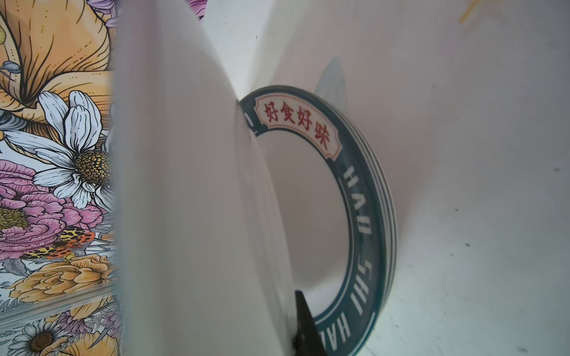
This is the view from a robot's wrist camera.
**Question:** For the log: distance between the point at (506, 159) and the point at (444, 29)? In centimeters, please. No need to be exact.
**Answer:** Around 7 centimeters.

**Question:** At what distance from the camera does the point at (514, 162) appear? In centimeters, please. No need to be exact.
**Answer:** Around 9 centimeters.

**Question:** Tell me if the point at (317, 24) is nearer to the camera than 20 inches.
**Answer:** Yes.

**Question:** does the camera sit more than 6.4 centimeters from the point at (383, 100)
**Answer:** Yes.

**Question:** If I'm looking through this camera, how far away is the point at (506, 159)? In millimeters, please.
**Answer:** Around 92 millimeters.

